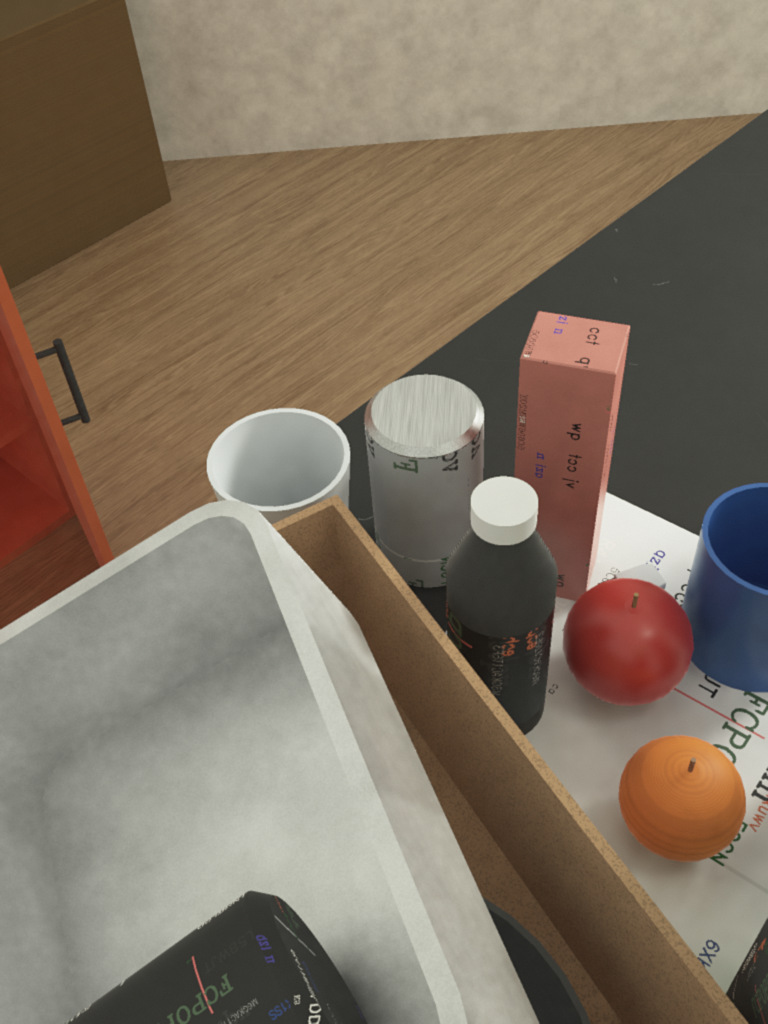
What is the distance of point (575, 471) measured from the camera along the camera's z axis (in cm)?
56.5

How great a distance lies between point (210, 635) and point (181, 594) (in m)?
0.034

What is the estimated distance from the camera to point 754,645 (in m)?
0.566

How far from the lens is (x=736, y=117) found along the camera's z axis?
2.696 meters

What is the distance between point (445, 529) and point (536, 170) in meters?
2.166

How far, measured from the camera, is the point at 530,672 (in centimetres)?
54.1

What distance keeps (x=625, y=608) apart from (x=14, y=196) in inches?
81.41

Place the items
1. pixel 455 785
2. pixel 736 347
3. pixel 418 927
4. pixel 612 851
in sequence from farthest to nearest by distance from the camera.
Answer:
pixel 736 347 > pixel 455 785 > pixel 612 851 > pixel 418 927

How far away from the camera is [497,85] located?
261.2 centimetres

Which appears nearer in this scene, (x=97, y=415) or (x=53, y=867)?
(x=53, y=867)

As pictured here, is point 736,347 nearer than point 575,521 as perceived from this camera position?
No

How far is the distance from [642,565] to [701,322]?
254 mm

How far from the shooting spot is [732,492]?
58.1cm

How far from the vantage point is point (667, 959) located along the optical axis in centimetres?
40.2

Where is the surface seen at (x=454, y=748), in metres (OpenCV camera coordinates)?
(0.036, 0.119, 0.539)

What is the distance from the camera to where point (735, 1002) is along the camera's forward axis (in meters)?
0.417

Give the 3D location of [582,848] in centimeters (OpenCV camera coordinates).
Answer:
(8.0, 13.6, 43.3)
